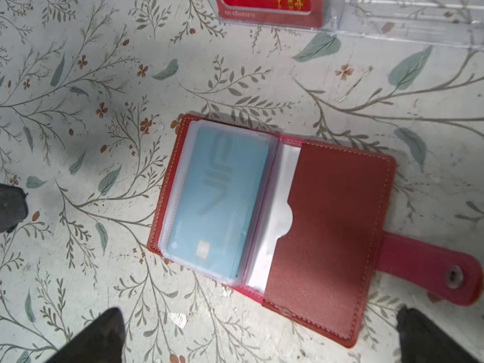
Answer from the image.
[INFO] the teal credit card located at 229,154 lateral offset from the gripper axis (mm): left: 21
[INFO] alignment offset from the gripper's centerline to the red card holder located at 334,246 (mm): right: 44 and down: 27
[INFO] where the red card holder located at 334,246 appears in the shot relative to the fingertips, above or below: above
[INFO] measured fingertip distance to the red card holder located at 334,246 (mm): 84
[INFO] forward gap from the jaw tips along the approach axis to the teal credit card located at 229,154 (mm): 112
